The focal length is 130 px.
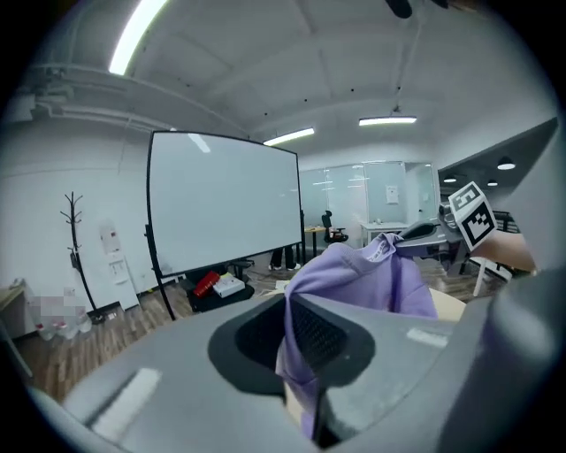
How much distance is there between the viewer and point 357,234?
3.317m

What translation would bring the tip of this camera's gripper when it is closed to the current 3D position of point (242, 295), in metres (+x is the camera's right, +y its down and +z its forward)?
(-0.371, 0.518, 0.957)

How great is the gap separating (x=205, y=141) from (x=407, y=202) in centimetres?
422.4

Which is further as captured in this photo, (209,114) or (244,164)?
(209,114)

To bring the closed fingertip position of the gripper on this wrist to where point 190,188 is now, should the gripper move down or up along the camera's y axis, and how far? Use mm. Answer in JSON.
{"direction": "up", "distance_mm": 306}

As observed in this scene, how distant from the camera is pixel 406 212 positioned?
9.026 ft

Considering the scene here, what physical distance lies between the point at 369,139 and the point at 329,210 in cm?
232.1

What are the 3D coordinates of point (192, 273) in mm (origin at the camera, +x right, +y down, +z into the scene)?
(-889, 429, 1107)

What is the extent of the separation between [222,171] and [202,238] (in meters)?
0.461

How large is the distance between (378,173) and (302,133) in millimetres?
2215

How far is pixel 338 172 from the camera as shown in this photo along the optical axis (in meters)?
3.372

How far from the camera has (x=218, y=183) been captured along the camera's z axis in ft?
2.641

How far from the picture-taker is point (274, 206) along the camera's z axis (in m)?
1.103

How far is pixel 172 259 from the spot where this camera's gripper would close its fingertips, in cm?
87.4

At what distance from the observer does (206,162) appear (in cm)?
73.5

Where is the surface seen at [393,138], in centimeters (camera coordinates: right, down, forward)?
(295.2, -248.2, 261.1)

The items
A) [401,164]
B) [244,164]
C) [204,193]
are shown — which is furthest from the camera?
[401,164]

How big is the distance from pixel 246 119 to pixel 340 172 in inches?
113.79

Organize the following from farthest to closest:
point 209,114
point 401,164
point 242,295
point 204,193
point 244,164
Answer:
point 401,164, point 209,114, point 242,295, point 244,164, point 204,193

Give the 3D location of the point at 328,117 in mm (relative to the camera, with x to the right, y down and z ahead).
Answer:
(1137, -2910, 2764)

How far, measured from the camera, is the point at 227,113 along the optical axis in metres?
2.481

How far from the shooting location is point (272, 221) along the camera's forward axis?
110.1 centimetres

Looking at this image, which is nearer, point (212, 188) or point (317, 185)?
point (212, 188)

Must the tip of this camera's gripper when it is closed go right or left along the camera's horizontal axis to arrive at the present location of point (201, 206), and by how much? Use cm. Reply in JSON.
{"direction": "left", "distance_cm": 52.8}

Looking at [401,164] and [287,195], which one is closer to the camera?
[287,195]

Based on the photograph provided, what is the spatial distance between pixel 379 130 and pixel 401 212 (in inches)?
92.01

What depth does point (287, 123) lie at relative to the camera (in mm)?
3052
